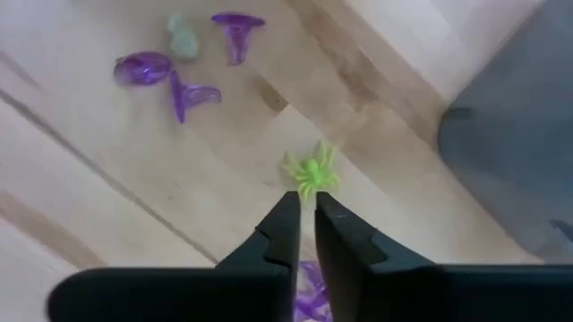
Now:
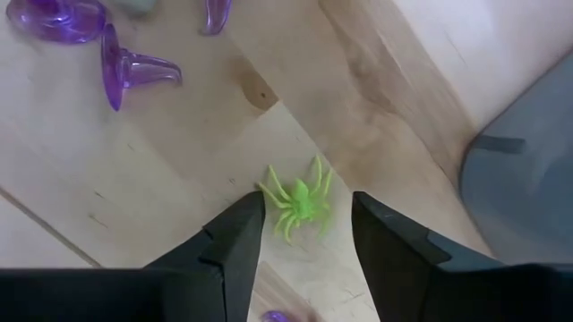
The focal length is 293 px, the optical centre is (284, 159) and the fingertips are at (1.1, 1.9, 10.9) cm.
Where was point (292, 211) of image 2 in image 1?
[308, 181]
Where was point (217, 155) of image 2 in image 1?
[250, 146]
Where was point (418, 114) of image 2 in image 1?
[396, 98]
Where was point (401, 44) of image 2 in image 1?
[375, 50]
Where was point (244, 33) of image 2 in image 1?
[260, 60]
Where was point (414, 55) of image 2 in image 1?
[387, 56]
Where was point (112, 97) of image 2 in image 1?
[178, 116]
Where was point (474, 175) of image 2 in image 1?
[447, 138]
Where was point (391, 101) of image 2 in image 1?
[374, 92]
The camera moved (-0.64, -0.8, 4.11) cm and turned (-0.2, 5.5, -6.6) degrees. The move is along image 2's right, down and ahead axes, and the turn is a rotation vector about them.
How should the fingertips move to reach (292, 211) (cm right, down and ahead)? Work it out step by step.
Same point in image 1: (308, 181)
Lens distortion: small
Corrected for the turn = (308, 181) rotated by (0.2, -5.5, 6.6) degrees = (277, 181)
Parallax in y = 181 - 211 = -30 px
Pixels from centre = 181 - 159 = 22 px
Depth = (focal length * move down - pixels from centre * move ahead) / parallax = (293 * (-0.8) - 22 * 4.11) / (-30) = (-234.4 - 90.42) / (-30) = -324.82 / (-30) = 10.8 cm
Right of the camera = (x - centre x) * depth / focal length = (292 - 284) * 10.8 / 293 = 0.3 cm
Down from the camera = (y - centre y) * depth / focal length = (211 - 159) * 10.8 / 293 = 1.9 cm
From the fingertips = (right, down, depth) - fingertips = (0.3, 1.9, 10.8) - (1.1, 1.9, 10.9) = (-0.8, 0.0, -0.1) cm
Would closing now pinch that exact spot? yes
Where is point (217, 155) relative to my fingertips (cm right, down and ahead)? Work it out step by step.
Same point in image 1: (250, 146)
Lens distortion: small
Corrected for the turn = (250, 146) rotated by (0.2, -5.5, 6.6) degrees = (223, 139)
Parallax in y = 139 - 155 = -16 px
Pixels from centre = 139 - 159 = -20 px
Depth = (focal length * move down - pixels from centre * move ahead) / parallax = (293 * (-0.8) - (-20) * 4.11) / (-16) = (-234.4 - (-82.2)) / (-16) = -152.2 / (-16) = 9.5 cm
Right of the camera = (x - centre x) * depth / focal length = (217 - 284) * 9.5 / 293 = -2.2 cm
Down from the camera = (y - centre y) * depth / focal length = (155 - 159) * 9.5 / 293 = -0.1 cm
From the fingertips = (right, down, depth) - fingertips = (-2.2, -0.1, 9.5) - (1.1, 1.9, 10.9) = (-3.3, -2.0, -1.4) cm
Would closing now pinch that exact spot? no
